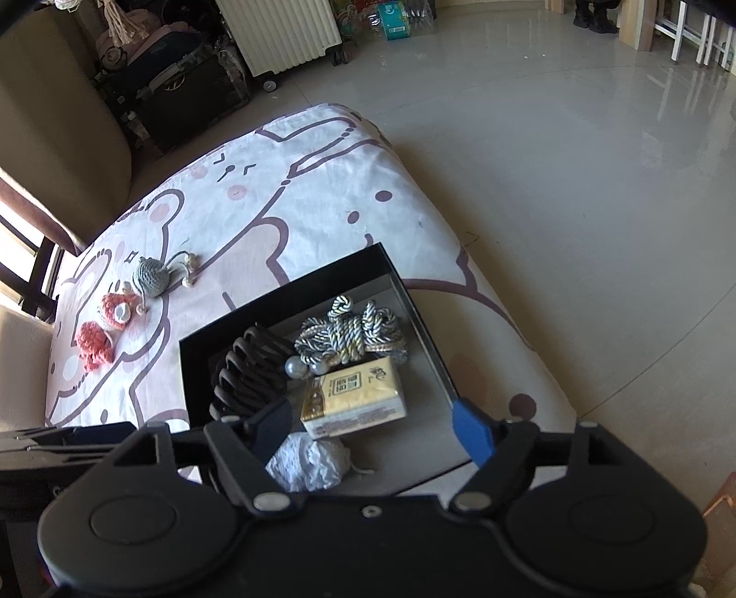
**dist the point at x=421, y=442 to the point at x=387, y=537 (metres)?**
Looks like 0.214 m.

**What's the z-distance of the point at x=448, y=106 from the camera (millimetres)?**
It's roughly 707 mm from the lens.

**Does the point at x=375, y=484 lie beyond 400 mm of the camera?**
no

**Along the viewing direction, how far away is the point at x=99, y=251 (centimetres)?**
The camera is 48.9 cm from the point at x=99, y=251.

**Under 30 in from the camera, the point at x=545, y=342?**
yes

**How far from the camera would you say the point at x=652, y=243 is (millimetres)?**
The depth is 442 mm.

